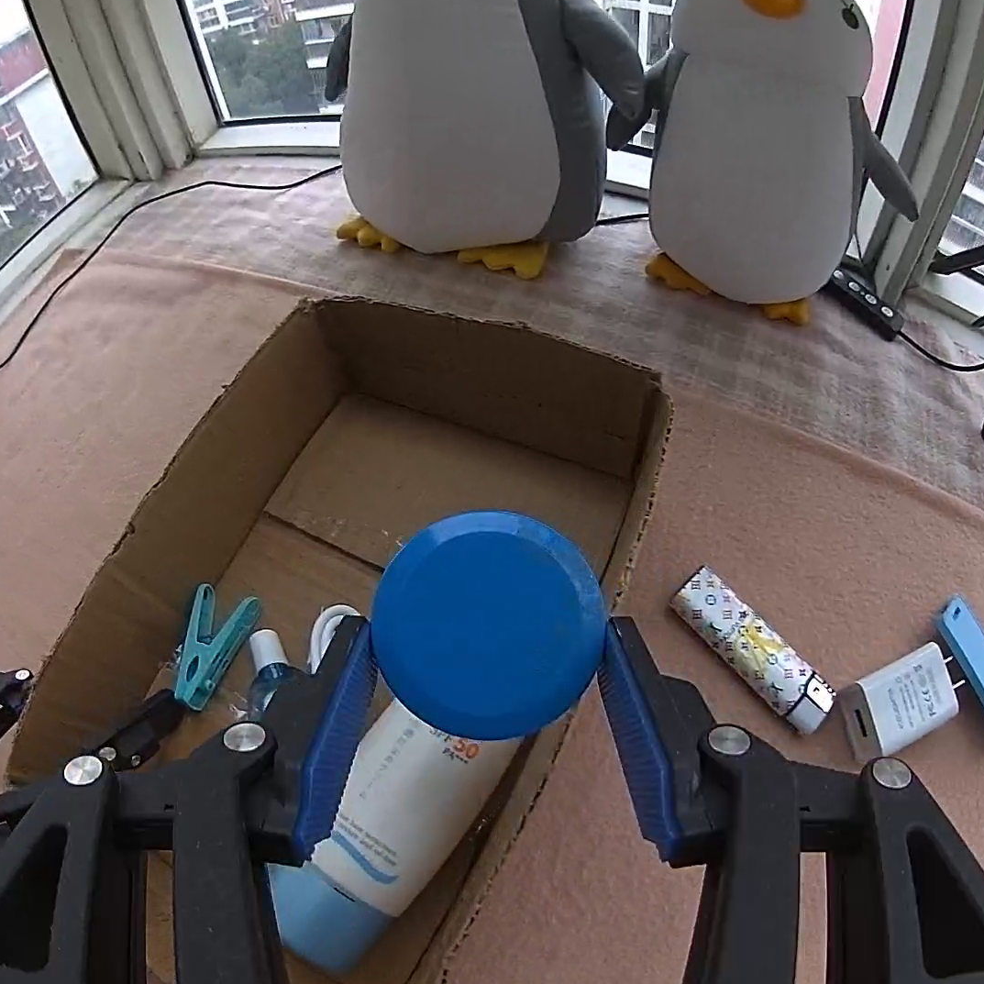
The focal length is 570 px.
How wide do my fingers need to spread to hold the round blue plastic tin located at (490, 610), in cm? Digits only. 4.7
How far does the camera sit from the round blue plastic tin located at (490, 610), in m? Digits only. 0.112
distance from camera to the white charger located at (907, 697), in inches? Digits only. 6.5
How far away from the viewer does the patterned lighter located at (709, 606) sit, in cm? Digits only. 20.7
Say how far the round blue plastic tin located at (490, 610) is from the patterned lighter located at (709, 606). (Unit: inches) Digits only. 5.2
